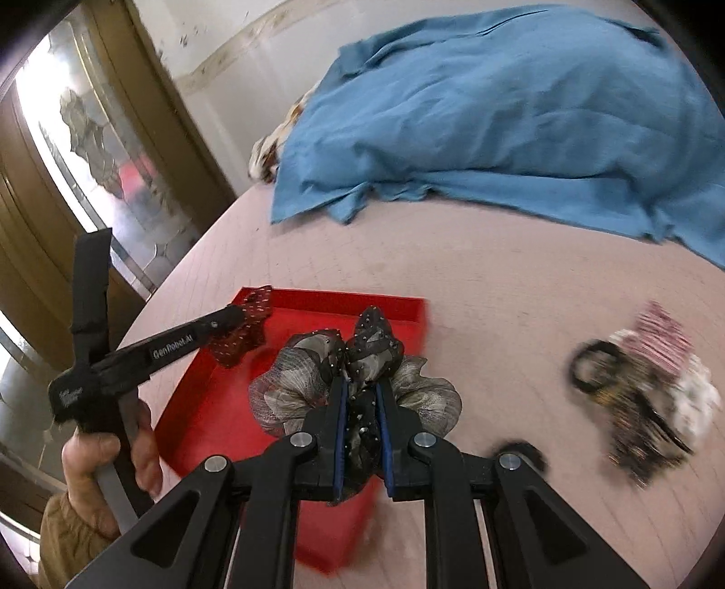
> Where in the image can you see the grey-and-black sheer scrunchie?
column 298, row 376
